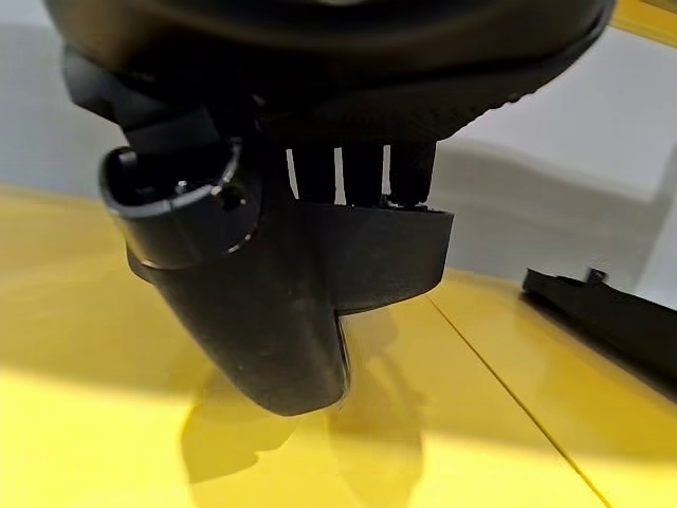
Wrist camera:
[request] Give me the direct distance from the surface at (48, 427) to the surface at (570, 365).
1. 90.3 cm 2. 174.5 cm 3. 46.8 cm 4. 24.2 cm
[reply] 4
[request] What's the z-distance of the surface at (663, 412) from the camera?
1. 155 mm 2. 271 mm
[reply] 1
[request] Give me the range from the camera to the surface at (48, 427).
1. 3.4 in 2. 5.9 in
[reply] 1
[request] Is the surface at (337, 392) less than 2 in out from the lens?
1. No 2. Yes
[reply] 1
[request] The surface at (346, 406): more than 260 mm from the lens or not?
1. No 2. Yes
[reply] 1
